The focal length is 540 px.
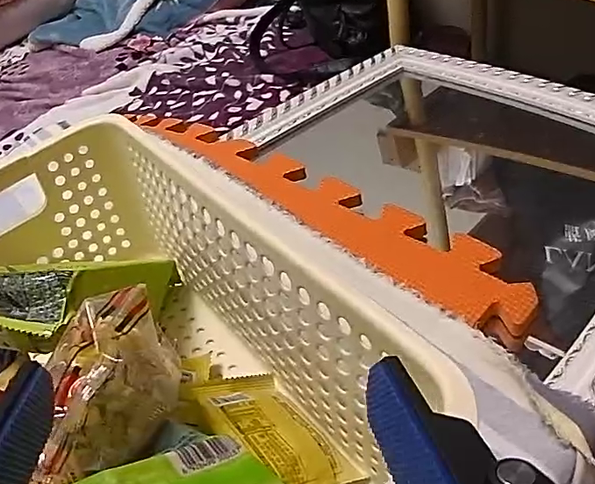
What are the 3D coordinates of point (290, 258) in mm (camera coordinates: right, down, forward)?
(-3, 6, 194)

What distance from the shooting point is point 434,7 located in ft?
2.97

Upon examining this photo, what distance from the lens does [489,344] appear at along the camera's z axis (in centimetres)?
25.3

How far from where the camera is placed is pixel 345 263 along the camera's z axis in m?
0.33

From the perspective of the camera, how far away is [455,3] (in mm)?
872

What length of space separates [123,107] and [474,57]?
1.956 ft

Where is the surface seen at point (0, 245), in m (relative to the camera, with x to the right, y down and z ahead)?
(-0.184, 0.003, 0.301)

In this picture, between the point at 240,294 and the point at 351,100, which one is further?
the point at 351,100

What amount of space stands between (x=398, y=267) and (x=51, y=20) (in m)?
1.32

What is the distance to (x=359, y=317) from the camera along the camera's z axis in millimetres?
172

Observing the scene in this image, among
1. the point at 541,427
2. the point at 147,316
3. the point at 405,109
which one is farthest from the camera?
the point at 405,109

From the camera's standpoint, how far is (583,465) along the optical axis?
0.20 m

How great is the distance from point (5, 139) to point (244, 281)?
77.5 centimetres

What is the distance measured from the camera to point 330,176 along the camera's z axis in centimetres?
44.0

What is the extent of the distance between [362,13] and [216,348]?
0.64 metres

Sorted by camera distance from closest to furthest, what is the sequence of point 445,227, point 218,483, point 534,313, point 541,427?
point 218,483 < point 541,427 < point 534,313 < point 445,227

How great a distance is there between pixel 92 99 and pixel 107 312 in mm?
783

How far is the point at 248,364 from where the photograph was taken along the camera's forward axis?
285 mm

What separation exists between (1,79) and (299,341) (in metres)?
1.14

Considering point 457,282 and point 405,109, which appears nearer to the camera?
point 457,282

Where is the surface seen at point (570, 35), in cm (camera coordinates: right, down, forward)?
(44.1, -31.2, 72.8)

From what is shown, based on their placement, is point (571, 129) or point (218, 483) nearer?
point (218, 483)

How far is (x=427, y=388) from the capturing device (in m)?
0.15
